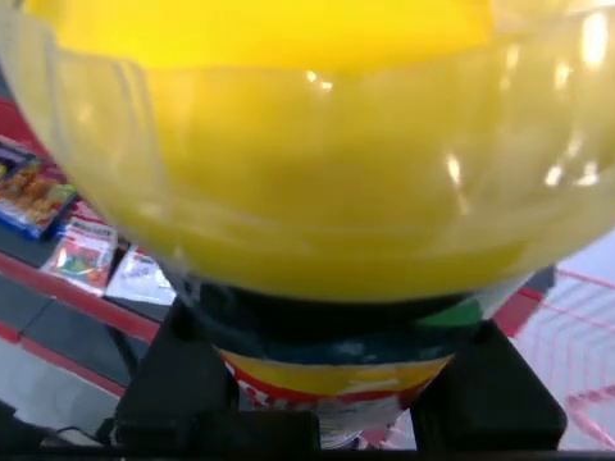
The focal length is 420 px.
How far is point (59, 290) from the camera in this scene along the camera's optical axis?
0.702 meters

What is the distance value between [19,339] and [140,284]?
1.979 feet

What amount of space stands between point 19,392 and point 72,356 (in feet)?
0.566

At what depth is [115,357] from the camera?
100.6 cm

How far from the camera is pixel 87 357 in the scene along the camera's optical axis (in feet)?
3.285

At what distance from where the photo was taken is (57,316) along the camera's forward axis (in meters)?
1.047

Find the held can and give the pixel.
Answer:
(320, 154)

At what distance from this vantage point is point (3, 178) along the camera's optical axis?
769mm

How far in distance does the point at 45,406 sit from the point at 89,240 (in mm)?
582

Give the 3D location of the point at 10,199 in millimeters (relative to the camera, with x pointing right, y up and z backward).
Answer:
(-552, 58, -743)

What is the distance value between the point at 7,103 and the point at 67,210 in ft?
1.509

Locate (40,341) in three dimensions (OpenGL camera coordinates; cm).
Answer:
(-67.4, -28.0, -101.3)

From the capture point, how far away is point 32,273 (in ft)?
2.312

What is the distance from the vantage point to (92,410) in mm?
1014

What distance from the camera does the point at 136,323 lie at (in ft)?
2.238
